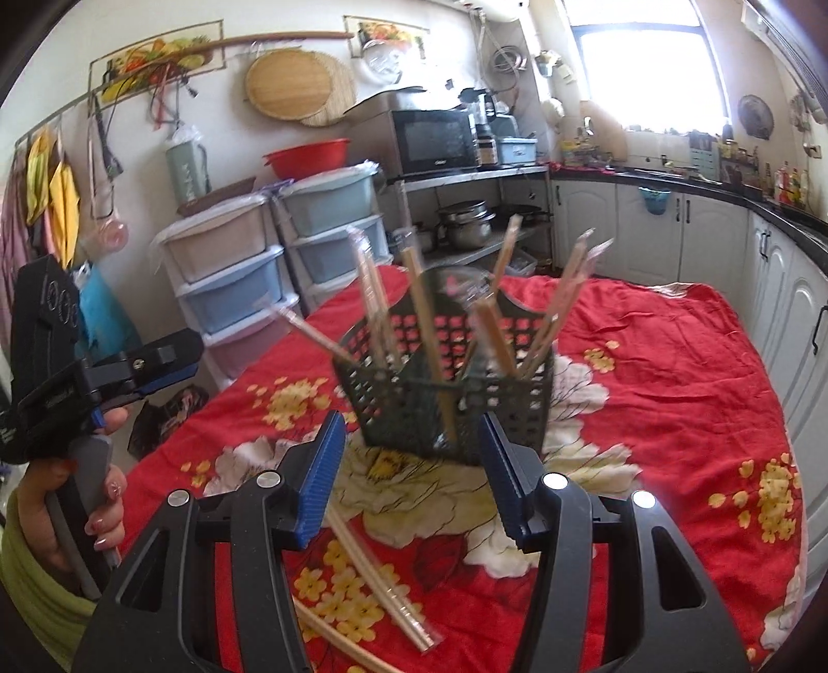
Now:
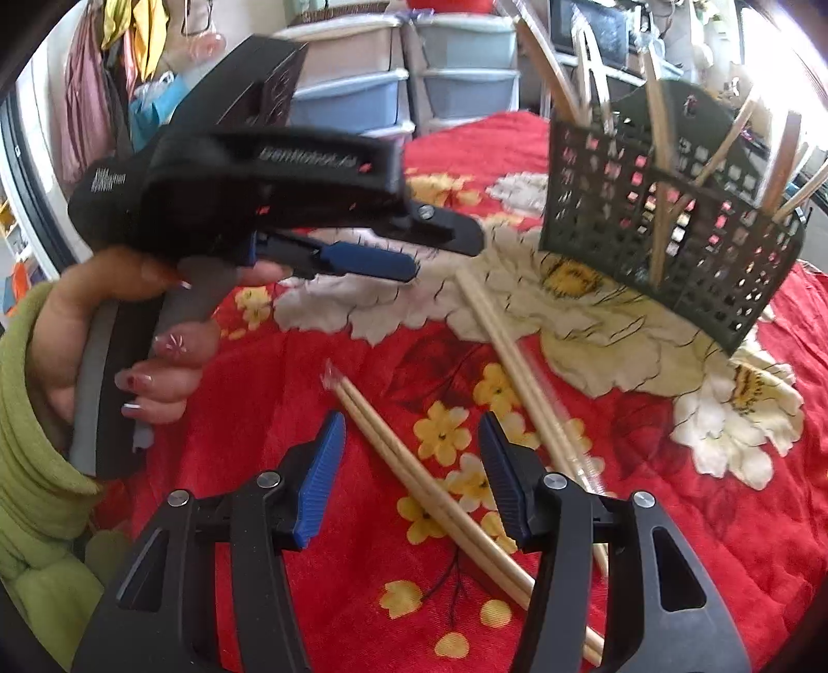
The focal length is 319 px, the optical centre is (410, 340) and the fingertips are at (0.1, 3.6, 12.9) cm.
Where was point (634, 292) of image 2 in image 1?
[431, 462]
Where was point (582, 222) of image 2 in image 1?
[383, 423]
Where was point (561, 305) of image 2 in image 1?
[377, 488]
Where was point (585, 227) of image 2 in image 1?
[389, 425]
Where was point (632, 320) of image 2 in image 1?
[428, 485]
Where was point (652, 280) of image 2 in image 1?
[447, 447]
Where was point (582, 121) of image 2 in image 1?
[354, 362]
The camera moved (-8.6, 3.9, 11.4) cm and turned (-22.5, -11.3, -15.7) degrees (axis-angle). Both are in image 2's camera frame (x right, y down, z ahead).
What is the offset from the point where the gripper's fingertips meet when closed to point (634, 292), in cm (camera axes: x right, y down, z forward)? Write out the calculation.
In image 1: (431, 462)
Lens distortion: too large to triangulate
Depth ≈ 17.0 cm
Right of the camera ≈ 14.7 cm
Down from the camera ≈ -3.2 cm
From the fingertips = (right, down, depth) - fingertips = (14.7, -3.2, 17.0) - (0.1, 3.6, 12.9) = (14.6, -6.8, 4.1) cm
If I closed now, would that point be between the fingertips? no
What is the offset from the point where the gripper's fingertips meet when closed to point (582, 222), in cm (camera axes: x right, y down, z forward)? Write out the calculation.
In image 1: (383, 423)
Lens distortion: too large to triangulate
Depth ≈ 17.7 cm
Right of the camera ≈ 11.3 cm
Down from the camera ≈ -7.8 cm
From the fingertips = (right, down, depth) - fingertips = (11.3, -7.8, 17.7) - (0.1, 3.6, 12.9) = (11.2, -11.4, 4.8) cm
If I closed now, would that point be between the fingertips? no
